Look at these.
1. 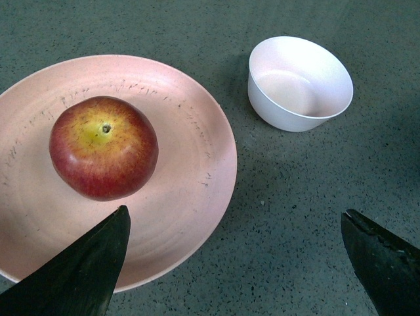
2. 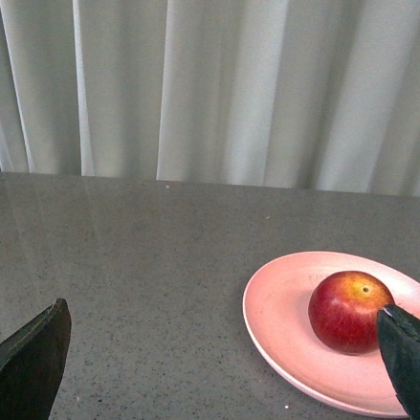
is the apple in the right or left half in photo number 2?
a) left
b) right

b

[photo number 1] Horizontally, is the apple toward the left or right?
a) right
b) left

b

